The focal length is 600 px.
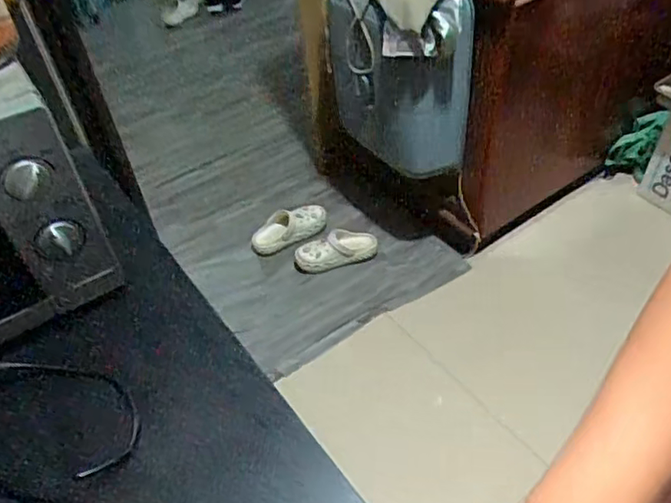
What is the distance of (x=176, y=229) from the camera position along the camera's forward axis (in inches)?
80.75

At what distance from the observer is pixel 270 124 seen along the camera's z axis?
2.355 meters

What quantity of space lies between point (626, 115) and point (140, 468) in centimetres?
190.7

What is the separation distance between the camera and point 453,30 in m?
1.305

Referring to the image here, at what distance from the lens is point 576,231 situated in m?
1.871

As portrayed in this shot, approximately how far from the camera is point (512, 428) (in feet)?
6.610

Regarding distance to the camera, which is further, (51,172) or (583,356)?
(583,356)

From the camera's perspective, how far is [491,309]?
186.1 centimetres

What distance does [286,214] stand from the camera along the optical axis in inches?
77.36

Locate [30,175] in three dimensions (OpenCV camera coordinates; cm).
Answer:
(-28.3, -7.0, 55.5)

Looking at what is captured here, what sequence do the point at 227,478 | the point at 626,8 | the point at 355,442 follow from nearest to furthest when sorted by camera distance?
the point at 227,478, the point at 626,8, the point at 355,442

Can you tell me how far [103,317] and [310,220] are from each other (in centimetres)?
131.7

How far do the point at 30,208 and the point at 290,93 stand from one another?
6.175 ft

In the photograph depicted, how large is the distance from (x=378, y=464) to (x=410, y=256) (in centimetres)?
67.6

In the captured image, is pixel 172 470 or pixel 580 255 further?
pixel 580 255

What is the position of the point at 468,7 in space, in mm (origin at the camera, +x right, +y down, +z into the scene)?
(298, -547, 1338)

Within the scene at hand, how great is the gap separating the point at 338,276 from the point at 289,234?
0.775 feet

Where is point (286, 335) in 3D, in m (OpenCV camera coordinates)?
(-0.141, 0.244, 1.735)

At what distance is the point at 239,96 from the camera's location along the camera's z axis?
2.545 metres

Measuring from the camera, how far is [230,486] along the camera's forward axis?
525mm

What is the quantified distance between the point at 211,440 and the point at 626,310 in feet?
5.873

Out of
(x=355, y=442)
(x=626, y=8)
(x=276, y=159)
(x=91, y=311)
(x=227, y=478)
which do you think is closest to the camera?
(x=227, y=478)

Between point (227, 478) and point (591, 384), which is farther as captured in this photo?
point (591, 384)
